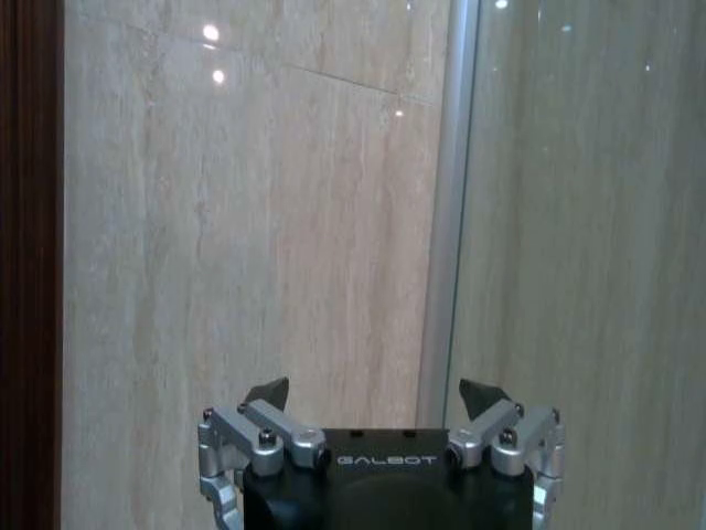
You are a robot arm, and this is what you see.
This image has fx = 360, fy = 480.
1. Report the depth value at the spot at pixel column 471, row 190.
approx. 586 mm
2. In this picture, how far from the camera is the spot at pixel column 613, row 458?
approx. 802 mm
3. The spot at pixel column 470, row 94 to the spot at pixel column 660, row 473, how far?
approx. 870 mm
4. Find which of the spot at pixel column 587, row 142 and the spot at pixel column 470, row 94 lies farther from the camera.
the spot at pixel column 587, row 142
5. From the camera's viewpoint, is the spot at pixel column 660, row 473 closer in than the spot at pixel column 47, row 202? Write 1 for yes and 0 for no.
0
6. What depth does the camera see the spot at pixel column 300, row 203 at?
approx. 518 mm
